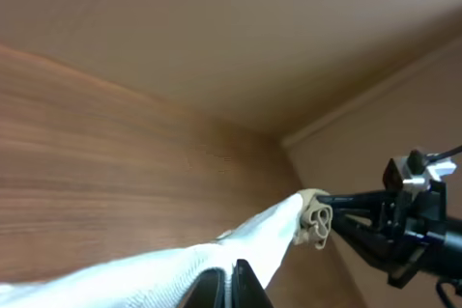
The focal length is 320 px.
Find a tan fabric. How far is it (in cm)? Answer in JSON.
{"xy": [315, 218], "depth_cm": 30.5}
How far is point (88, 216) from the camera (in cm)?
38.1
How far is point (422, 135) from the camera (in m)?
0.79
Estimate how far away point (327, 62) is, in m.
0.73
